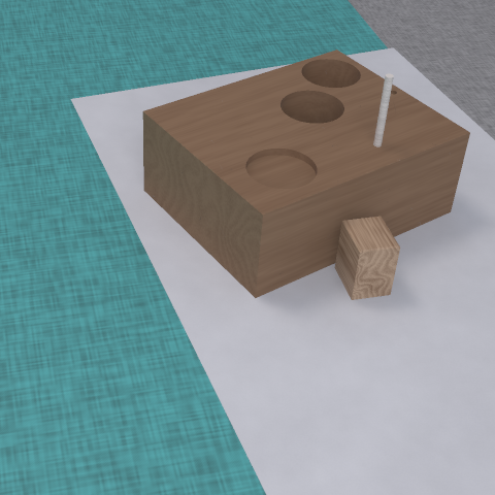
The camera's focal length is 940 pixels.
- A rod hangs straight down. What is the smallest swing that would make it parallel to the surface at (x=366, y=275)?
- ~0 deg
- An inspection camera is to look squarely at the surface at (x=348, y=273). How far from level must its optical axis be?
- ~0 deg
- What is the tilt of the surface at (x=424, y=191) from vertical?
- ~0 deg
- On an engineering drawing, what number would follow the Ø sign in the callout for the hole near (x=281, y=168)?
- ~47 millimeters
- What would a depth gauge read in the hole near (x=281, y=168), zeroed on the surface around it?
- ~5 millimeters
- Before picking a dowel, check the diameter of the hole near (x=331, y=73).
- ~45 millimeters
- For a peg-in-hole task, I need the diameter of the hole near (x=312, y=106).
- ~46 millimeters
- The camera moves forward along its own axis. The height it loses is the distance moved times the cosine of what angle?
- ~51 deg
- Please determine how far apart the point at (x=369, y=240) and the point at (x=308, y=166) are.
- ~67 millimeters
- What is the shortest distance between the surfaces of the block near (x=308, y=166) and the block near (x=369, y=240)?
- ~5 millimeters
